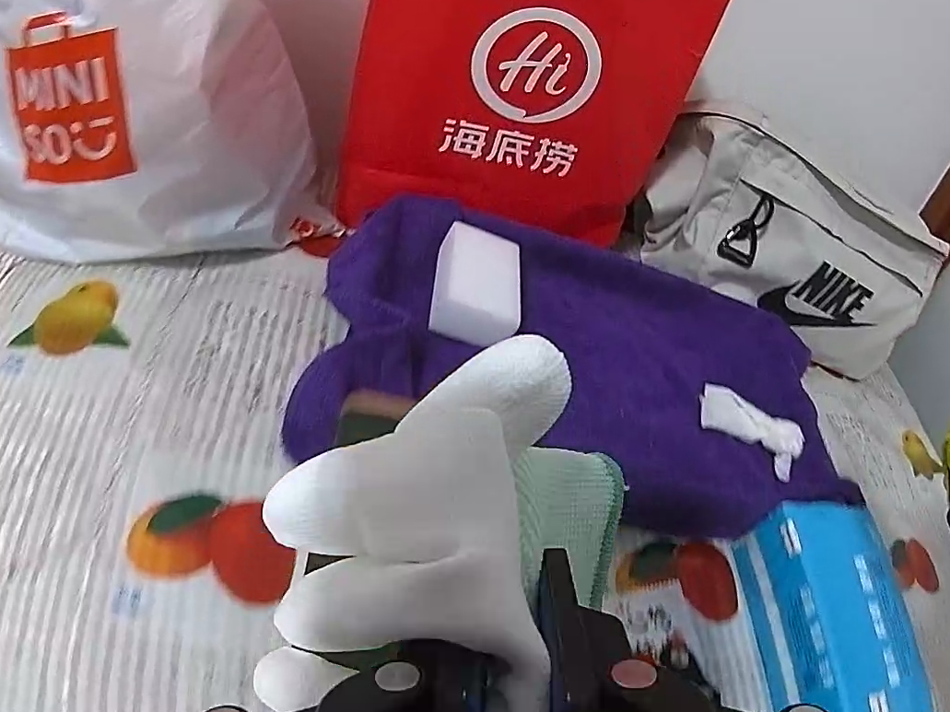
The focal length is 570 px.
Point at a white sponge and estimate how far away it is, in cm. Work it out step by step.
Location: (478, 285)
Edge pixels: (434, 279), (521, 291)
Size in the image = √((521 - 434)² + (291 - 279)²) = 88 px
Actual size ≈ 5.5 cm
Depth = focal length × actual size / size in the image = 570 × 5.5 / 88 = 35.6 cm
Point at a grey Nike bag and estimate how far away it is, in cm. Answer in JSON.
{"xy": [796, 262], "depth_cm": 41.7}
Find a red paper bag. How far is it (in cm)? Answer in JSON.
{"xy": [538, 87], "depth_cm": 32.6}
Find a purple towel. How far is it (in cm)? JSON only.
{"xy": [639, 372], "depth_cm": 39.0}
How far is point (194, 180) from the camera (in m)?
0.265
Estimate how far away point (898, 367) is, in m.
0.682
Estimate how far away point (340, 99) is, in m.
0.360
